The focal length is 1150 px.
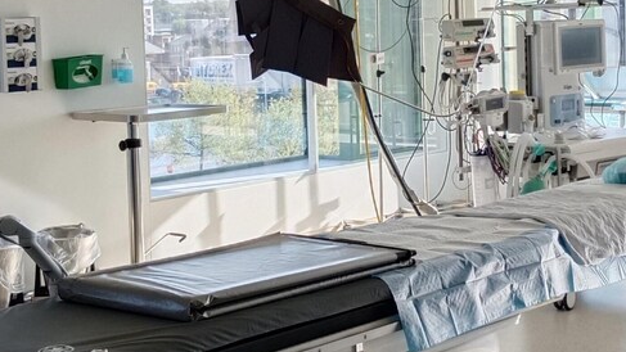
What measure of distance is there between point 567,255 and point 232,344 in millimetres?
1601

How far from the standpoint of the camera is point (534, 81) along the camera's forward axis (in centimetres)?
604

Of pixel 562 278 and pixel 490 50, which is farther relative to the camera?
pixel 490 50

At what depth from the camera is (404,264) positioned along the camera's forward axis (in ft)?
10.5

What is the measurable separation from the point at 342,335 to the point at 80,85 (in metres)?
3.68

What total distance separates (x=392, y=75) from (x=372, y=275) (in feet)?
17.4

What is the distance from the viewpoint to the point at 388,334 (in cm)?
301

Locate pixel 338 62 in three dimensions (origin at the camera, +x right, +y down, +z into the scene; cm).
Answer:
(6, -28, 287)

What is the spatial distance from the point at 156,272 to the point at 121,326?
0.41m

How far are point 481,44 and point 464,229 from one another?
2057 millimetres

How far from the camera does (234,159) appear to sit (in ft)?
24.3

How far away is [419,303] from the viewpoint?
310 centimetres

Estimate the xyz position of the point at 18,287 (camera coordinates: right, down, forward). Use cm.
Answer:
(-151, 57, 590)

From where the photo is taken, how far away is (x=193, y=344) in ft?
8.23

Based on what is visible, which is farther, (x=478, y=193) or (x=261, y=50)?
(x=478, y=193)

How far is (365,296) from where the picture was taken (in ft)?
9.70

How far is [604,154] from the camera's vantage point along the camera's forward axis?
236 inches

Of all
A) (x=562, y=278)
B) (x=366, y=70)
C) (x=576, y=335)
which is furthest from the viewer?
(x=366, y=70)

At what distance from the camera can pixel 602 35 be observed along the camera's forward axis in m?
6.31

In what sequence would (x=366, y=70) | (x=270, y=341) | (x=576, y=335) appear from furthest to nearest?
(x=366, y=70) → (x=576, y=335) → (x=270, y=341)

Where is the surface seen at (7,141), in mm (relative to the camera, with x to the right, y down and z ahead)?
(-1594, -177, 5974)

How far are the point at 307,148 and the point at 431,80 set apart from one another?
4.05 feet

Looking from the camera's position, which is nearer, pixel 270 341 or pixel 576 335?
pixel 270 341
